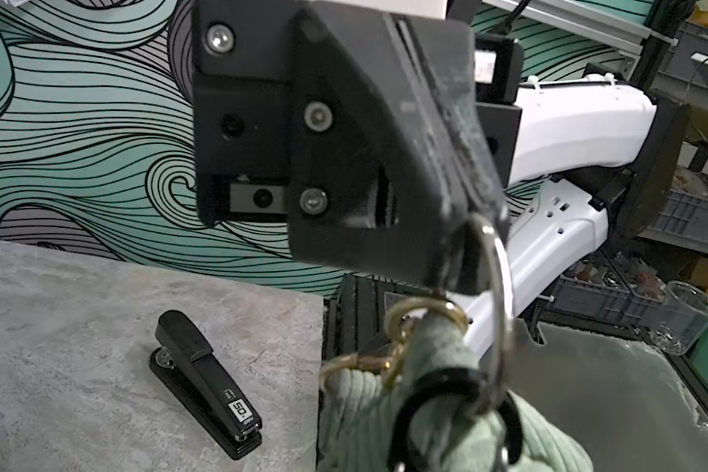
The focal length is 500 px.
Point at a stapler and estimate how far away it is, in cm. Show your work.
Pixel: (208, 387)
Edge pixels: (155, 326), (256, 449)
Apparent size = √((256 - 155)² + (449 - 326)²) = 159 px
Actual size ≈ 15.0 cm
Distance = focal length × actual size / apparent size = 500 × 15.0 / 159 = 47.2 cm
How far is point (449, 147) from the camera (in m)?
0.098
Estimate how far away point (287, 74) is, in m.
0.132
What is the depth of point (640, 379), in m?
0.760
